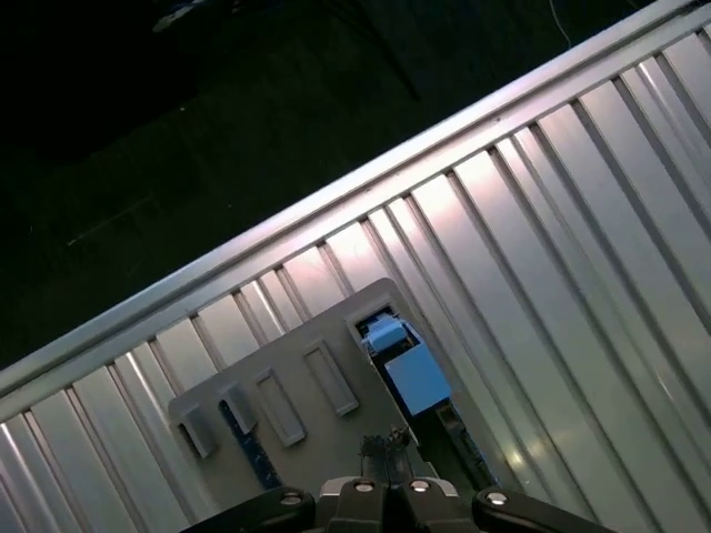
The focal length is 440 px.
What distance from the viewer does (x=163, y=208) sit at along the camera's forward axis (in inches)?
45.32

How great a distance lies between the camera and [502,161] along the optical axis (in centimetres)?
36.1

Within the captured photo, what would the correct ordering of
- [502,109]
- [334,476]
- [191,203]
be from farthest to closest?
[191,203] → [502,109] → [334,476]

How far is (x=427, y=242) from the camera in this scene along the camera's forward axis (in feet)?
1.172

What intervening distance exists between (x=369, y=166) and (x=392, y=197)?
0.104 feet

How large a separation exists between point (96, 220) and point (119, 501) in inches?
39.21

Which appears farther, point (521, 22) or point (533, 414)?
point (521, 22)

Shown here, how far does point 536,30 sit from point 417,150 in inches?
42.81

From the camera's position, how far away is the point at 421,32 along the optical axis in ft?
3.849

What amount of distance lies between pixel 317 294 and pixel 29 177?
1189 millimetres

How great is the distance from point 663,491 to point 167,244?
3.662 feet

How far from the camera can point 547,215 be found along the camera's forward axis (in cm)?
35.5

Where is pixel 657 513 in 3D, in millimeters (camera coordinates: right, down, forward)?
(239, 191, 344)

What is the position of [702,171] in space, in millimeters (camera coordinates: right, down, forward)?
(283, -82, 353)

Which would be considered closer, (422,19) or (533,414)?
(533,414)

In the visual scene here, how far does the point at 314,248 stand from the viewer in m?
0.358

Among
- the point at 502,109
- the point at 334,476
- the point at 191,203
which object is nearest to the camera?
the point at 334,476

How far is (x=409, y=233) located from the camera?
35.7 cm

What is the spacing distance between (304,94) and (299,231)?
3.002 feet

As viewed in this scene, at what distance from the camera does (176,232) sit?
1.149 meters

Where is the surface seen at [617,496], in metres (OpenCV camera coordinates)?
(0.209, 0.178, 0.345)

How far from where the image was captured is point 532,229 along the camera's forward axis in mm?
355

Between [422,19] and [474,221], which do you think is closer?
[474,221]
